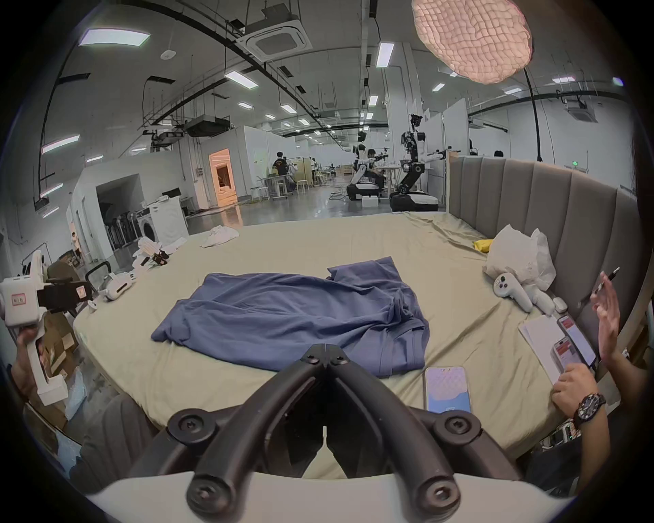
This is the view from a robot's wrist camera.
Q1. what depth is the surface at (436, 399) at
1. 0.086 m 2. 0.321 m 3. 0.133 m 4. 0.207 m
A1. 4.

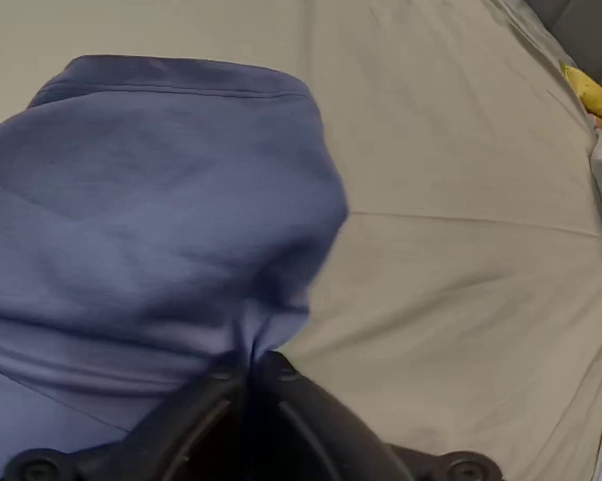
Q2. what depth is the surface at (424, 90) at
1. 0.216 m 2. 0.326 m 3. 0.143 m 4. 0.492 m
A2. 3.

